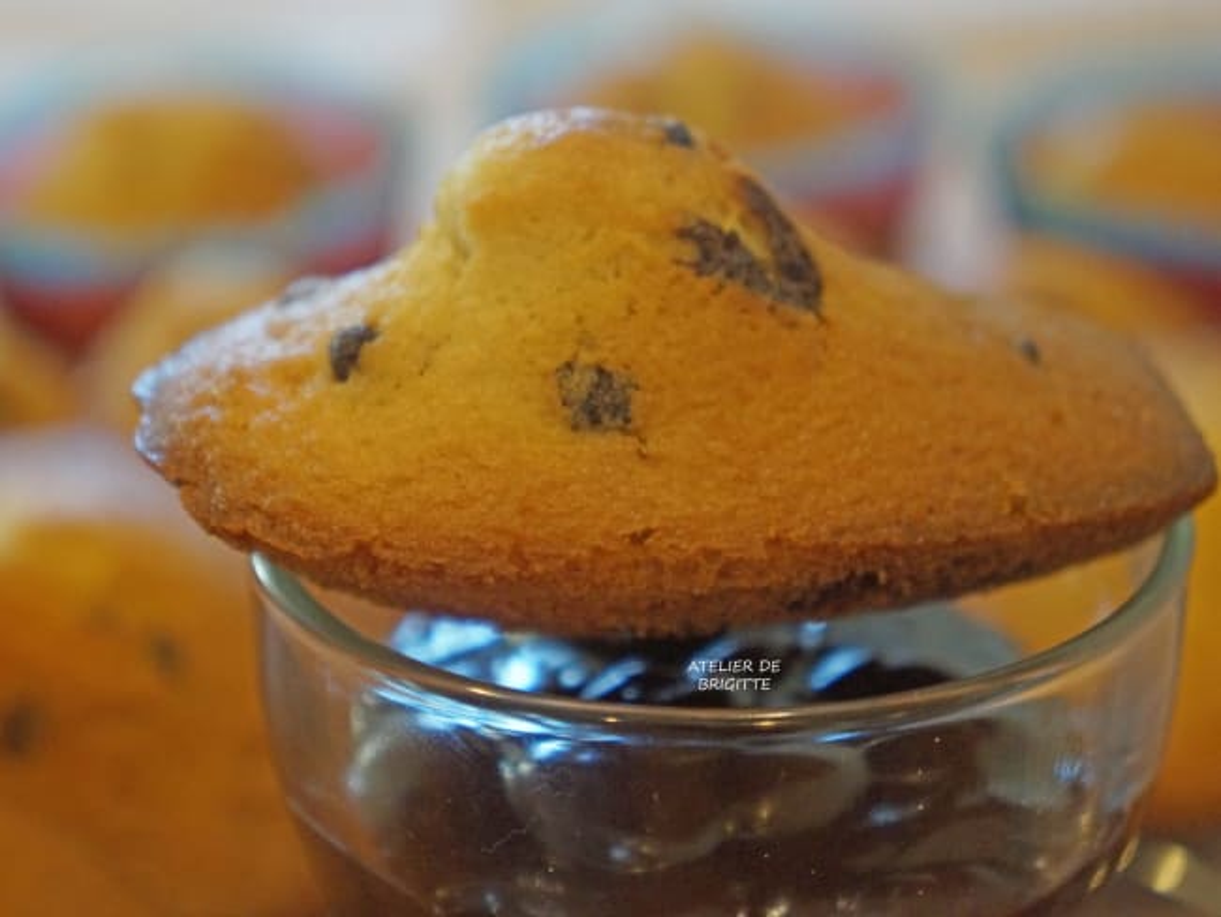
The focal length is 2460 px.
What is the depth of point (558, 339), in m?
0.168
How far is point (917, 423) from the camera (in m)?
0.169
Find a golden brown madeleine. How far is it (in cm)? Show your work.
Pixel: (656, 410)
Endpoints: (138, 388), (1197, 433)
Size in pixels = √((1197 - 138)² + (433 - 388)²) = 1060 px
Physical size ≈ 7.2 cm
Distance = focal length · physical size / size in pixels = 2460 · 7.2 / 1060 = 16.7 cm
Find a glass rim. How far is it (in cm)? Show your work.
Pixel: (746, 718)
Endpoints: (280, 613), (1182, 583)
Size in pixels = √((1182 - 280)² + (613 - 583)²) = 902 px
Physical size ≈ 6.0 cm
Distance = focal length · physical size / size in pixels = 2460 · 6.0 / 902 = 16.4 cm
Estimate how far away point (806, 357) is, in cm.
16.9
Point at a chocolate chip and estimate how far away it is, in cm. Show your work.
Pixel: (752, 267)
Endpoints: (694, 220), (821, 288)
Size in pixels = √((821 - 694)² + (288 - 220)²) = 144 px
Physical size ≈ 1.0 cm
Distance = focal length · physical size / size in pixels = 2460 · 1.0 / 144 = 17.1 cm
